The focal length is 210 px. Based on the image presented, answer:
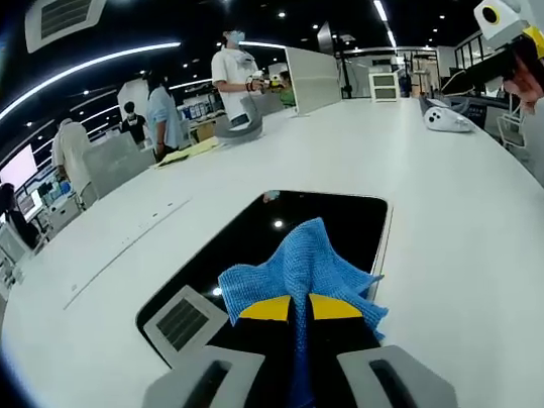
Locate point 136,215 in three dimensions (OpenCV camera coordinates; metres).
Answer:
(-0.268, 0.023, 0.359)

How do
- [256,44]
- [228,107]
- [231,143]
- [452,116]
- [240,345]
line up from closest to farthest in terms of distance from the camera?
1. [240,345]
2. [452,116]
3. [231,143]
4. [228,107]
5. [256,44]

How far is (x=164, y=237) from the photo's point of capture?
258mm

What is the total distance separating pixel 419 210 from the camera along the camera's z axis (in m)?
0.18

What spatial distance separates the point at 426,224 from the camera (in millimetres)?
157

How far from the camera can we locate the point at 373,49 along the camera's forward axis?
175.85 inches

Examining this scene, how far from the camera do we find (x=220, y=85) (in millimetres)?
1292

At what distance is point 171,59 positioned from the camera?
12.774 ft

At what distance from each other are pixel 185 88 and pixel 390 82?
221.17 inches

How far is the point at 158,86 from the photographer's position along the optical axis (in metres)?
1.69

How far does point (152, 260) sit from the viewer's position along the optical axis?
218 millimetres

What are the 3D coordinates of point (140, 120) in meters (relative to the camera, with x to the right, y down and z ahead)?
(-2.532, -1.543, 3.262)

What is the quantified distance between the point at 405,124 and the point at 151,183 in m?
0.74

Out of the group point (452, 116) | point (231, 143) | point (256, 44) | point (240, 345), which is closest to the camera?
point (240, 345)

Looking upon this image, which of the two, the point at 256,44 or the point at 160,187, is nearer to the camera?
the point at 160,187

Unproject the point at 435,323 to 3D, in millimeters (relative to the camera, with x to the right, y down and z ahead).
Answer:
(95, 73, 84)

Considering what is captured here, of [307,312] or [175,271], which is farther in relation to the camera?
[175,271]

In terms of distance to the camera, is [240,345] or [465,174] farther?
[465,174]

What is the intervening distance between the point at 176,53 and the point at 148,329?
5.59m

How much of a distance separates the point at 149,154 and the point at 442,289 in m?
2.74

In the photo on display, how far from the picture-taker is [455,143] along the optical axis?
11.85 inches

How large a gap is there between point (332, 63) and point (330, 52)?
1.213 ft

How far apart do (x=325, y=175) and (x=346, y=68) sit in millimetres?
1941
